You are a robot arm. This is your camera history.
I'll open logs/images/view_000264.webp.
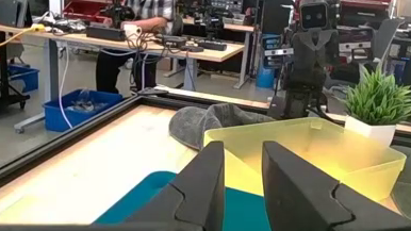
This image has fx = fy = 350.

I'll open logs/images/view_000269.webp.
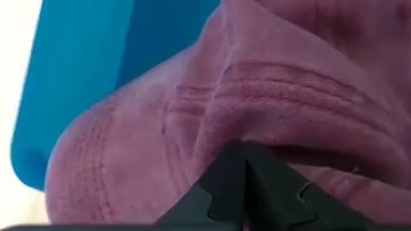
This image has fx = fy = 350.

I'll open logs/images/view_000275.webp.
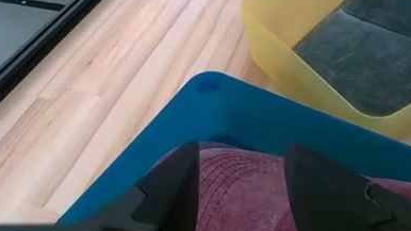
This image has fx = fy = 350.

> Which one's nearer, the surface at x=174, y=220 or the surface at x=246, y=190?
the surface at x=174, y=220
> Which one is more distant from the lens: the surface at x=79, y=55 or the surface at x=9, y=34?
the surface at x=9, y=34
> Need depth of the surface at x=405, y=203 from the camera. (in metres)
0.07 m
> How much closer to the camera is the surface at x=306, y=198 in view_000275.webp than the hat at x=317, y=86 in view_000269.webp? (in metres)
0.03 m
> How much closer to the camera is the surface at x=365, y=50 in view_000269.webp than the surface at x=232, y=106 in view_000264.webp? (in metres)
0.56 m
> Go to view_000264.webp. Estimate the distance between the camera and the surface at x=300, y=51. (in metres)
0.59 m
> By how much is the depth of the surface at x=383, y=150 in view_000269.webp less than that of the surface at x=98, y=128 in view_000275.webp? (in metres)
0.24 m
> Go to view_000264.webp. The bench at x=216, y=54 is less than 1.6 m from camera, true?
no
